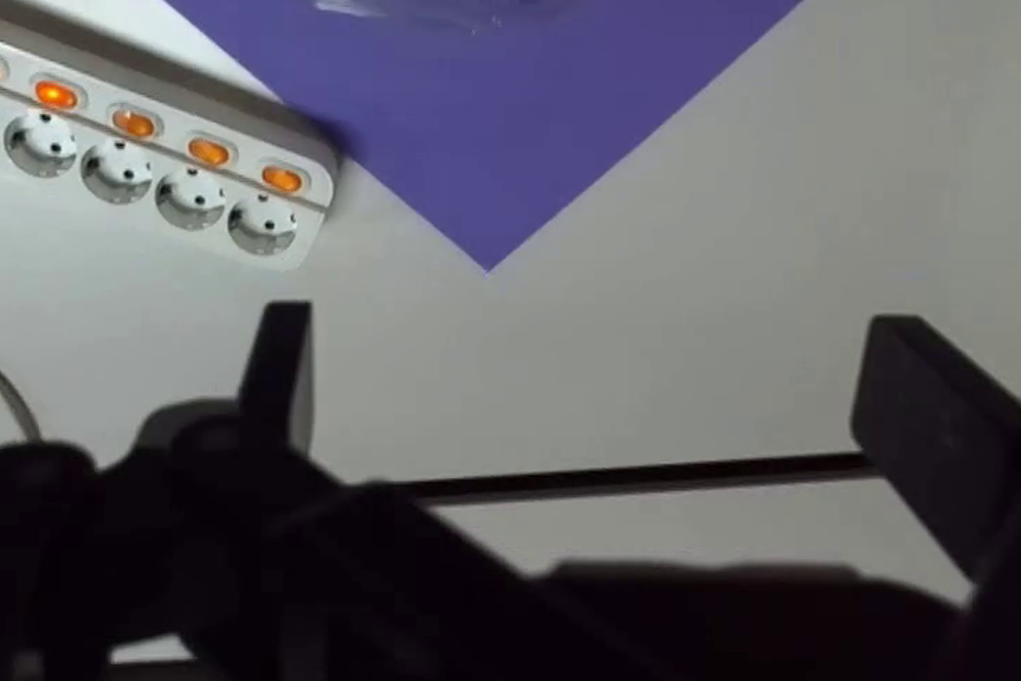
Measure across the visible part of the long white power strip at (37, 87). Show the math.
Physical span ≈ 8.4 cm
Opposite edges: (6, 179), (56, 34)
Span in the image = √((56 - 6)² + (179 - 34)²) = 153 px
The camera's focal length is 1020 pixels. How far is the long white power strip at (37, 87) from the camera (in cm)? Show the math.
Depth = focal length · physical span / span in the image = 1020 · 8.4 / 153 = 56.0 cm
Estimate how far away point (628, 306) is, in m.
0.649
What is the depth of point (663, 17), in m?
0.554
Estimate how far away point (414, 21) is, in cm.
55.5
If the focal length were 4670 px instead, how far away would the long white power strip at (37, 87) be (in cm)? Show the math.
Depth = focal length · physical span / span in the image = 4670 · 8.4 / 153 = 256.4 cm
